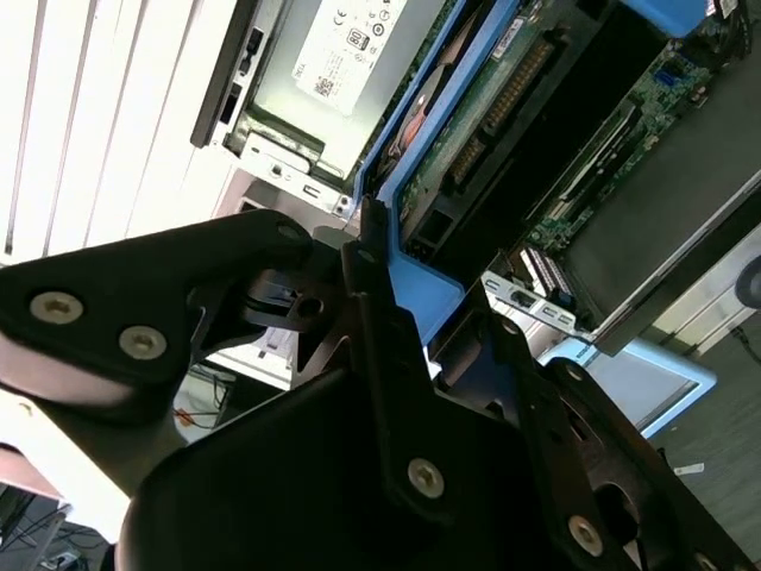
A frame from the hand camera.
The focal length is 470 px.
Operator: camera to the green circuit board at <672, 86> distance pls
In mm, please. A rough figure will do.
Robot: Estimated at 415 millimetres.
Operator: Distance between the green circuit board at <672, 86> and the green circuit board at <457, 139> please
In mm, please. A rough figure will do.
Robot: Straight line: 398 millimetres.
